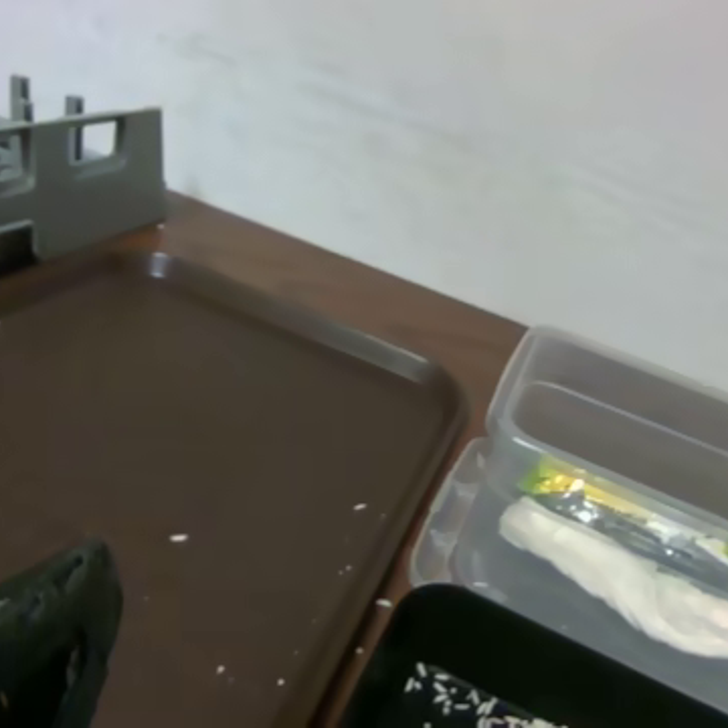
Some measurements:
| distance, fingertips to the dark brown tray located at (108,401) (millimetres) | 329 |
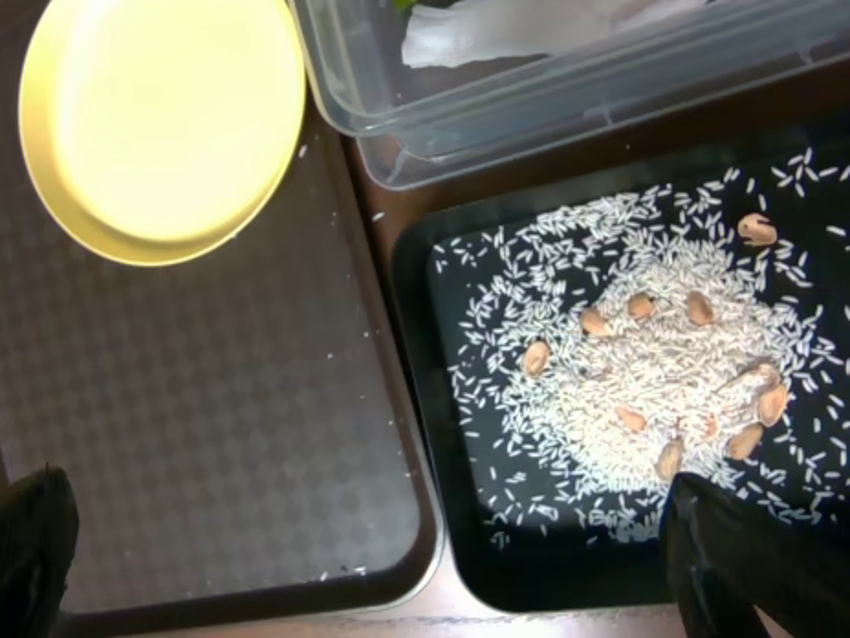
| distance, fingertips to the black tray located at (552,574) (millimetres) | 241 |
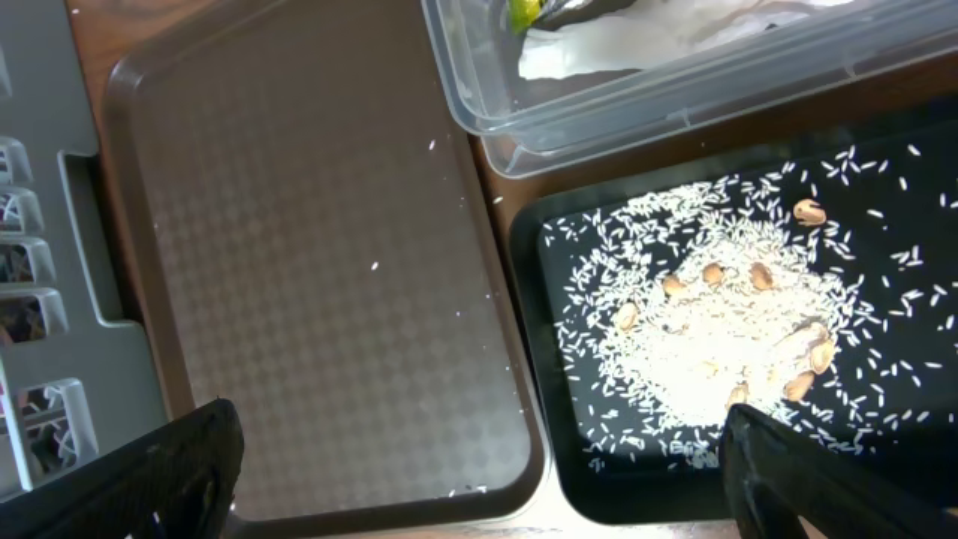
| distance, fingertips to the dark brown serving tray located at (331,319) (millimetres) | 282 |
